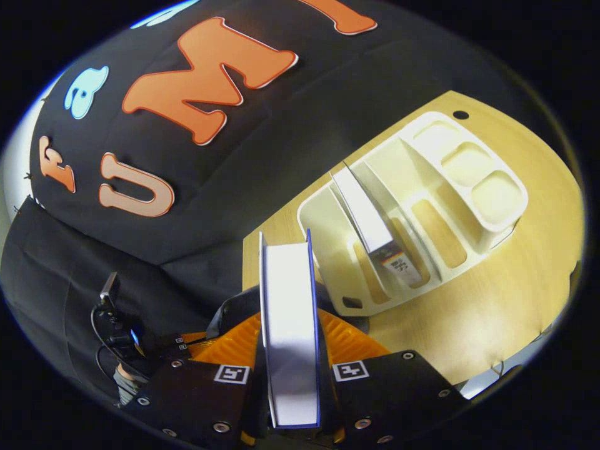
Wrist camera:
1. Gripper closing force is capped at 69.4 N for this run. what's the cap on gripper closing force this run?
The closing force is capped at 69.4 N.
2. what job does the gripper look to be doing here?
It looks to be putting a book into the cream rack or taking one out of it.
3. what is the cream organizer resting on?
On the wooden tabletop.
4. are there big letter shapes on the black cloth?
Yes, there are several large letters on the black cloth.
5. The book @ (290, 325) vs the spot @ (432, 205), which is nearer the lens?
the book
